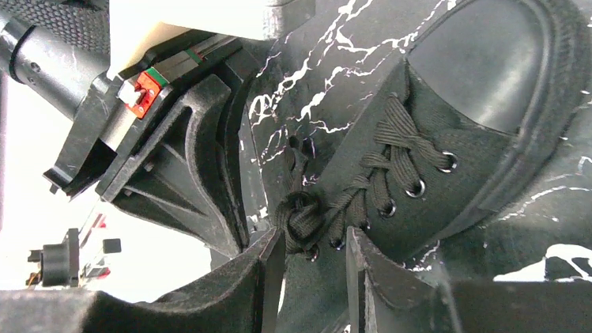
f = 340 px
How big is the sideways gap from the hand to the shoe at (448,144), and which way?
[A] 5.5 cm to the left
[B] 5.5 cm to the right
B
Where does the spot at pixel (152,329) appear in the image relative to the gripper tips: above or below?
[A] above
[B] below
B
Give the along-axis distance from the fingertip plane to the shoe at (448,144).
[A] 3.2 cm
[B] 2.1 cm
B
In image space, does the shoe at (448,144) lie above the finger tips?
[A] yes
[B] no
A
